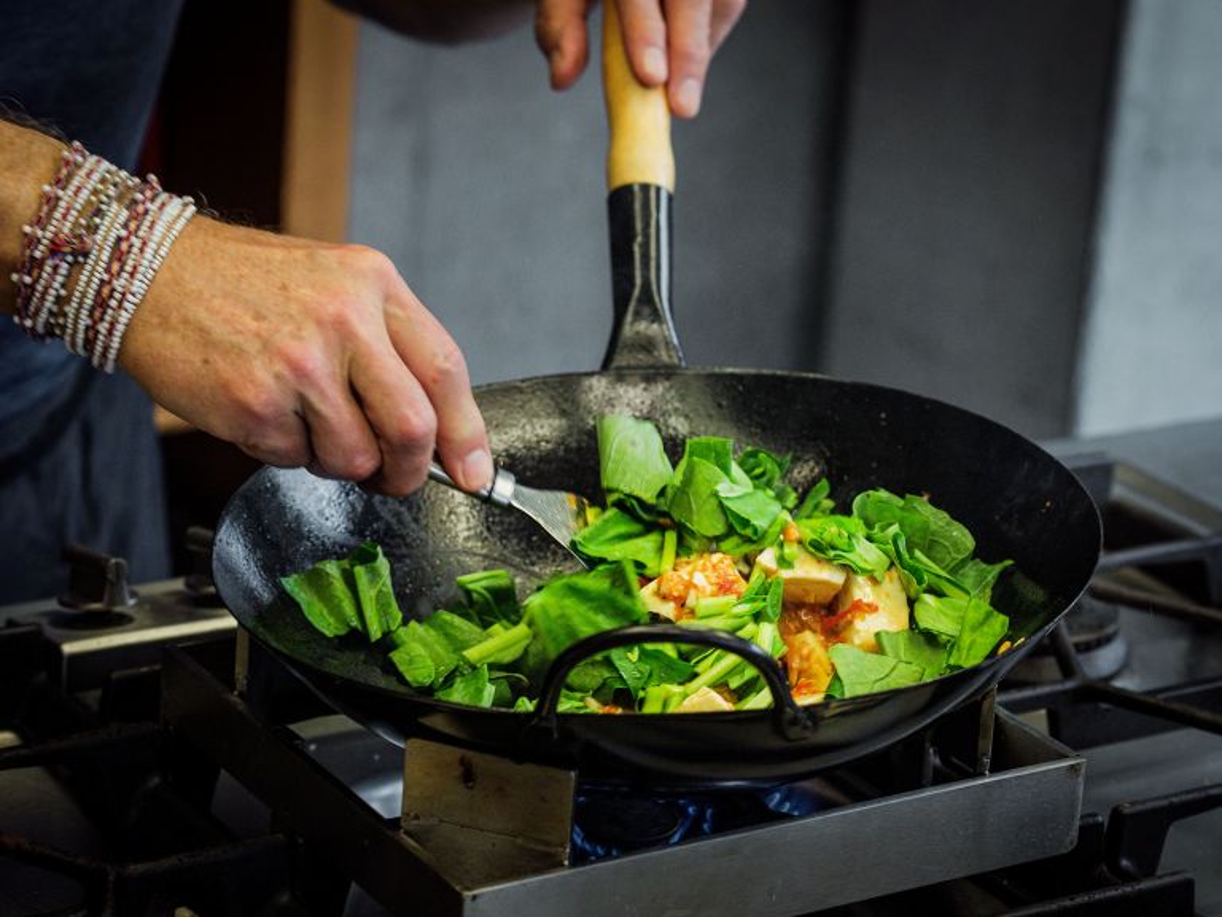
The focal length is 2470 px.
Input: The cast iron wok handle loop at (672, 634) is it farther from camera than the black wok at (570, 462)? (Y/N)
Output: N
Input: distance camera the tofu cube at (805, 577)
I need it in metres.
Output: 0.987 metres from the camera.
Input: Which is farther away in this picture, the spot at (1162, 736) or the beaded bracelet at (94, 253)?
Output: The spot at (1162, 736) sits farther back.
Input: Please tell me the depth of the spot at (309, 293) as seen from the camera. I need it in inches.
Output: About 34.8 inches from the camera.
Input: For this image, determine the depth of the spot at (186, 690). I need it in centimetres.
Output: About 95.0 centimetres.
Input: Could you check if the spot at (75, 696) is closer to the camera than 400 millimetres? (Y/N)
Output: N
